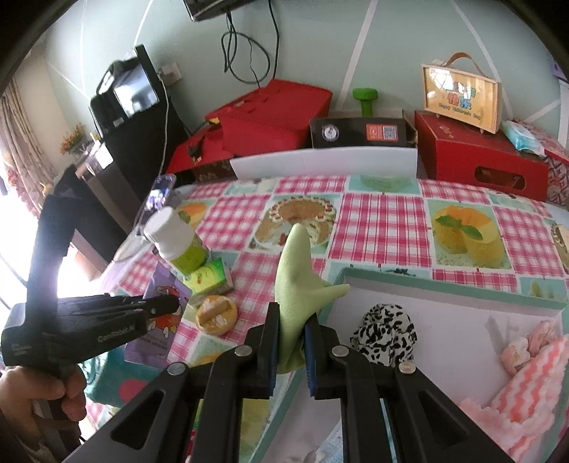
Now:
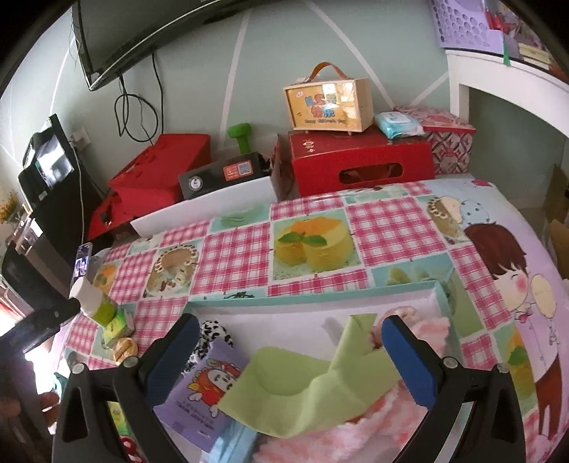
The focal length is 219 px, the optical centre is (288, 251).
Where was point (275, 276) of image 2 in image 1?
[439, 260]
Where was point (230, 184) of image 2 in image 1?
[372, 144]
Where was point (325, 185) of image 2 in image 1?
[462, 176]
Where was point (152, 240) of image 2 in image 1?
[262, 183]
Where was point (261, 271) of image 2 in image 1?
[422, 249]
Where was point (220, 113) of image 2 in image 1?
[344, 72]
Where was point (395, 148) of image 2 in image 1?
[523, 161]
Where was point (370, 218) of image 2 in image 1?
[513, 225]
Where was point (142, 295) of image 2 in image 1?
[249, 244]
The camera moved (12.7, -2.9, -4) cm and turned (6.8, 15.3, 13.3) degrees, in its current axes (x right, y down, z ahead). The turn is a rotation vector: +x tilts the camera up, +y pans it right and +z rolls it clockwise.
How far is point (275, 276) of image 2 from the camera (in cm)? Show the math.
Match in image 1: (439, 260)
Lens distortion: too large to triangulate
Estimated depth ~ 28.1 cm
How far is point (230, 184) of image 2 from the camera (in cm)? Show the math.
Match in image 1: (372, 144)
Lens distortion: too large to triangulate
Estimated depth ~ 42.3 cm
